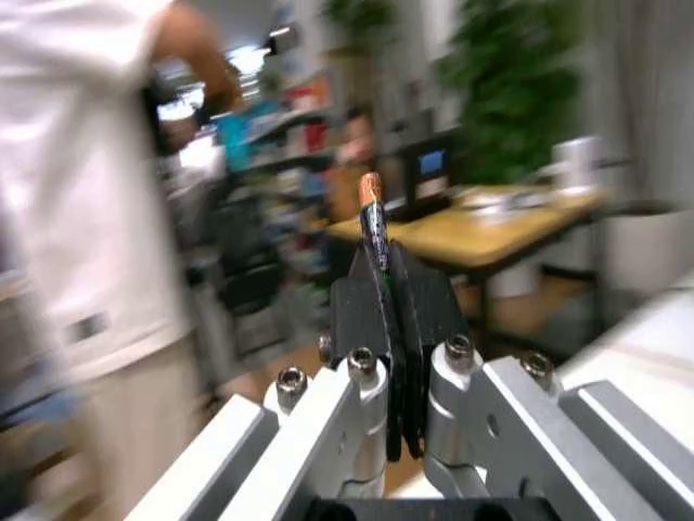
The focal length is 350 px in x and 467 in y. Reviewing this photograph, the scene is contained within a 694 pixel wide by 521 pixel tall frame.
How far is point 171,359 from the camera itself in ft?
2.528

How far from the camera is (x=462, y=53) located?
2460mm

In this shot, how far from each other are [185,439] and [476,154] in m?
2.258

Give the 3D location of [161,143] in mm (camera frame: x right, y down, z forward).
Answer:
(-395, -194, 753)

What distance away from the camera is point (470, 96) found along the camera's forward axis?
7.990 ft

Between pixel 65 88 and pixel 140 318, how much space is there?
0.346m

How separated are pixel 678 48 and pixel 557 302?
1.222 meters

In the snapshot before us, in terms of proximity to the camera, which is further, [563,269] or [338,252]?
[563,269]

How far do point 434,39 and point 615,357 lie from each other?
261.4 centimetres

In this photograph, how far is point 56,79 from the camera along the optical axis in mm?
623

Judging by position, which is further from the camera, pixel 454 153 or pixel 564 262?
pixel 564 262

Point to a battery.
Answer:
(373, 221)

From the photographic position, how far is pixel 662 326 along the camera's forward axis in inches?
20.92

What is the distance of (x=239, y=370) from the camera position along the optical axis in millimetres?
2532

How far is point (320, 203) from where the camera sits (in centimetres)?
266.4

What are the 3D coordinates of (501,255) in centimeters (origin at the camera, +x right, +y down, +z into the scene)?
(48.6, -1.9, 108.3)

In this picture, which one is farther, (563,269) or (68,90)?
(563,269)

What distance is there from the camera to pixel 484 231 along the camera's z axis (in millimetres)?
1240
